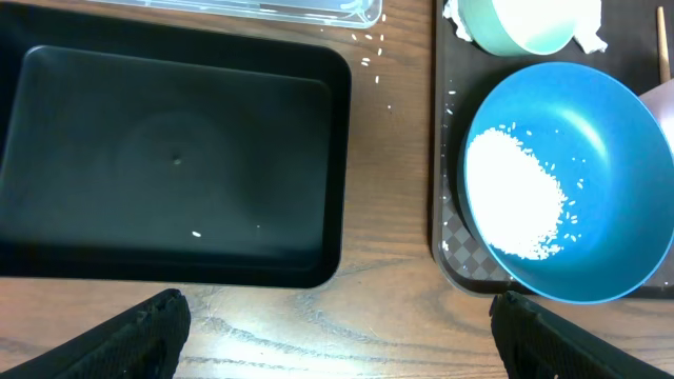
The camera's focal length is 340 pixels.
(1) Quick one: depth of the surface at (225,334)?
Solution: Roughly 26.5 cm from the viewpoint.
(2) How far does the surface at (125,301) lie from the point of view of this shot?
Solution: Looks like 25.4 cm.
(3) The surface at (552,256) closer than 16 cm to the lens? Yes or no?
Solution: no
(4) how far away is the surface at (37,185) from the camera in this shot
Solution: The depth is 25.3 cm.
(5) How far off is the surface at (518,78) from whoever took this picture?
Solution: I'd estimate 28.7 cm.
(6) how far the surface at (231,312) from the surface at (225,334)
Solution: Around 1.7 cm.
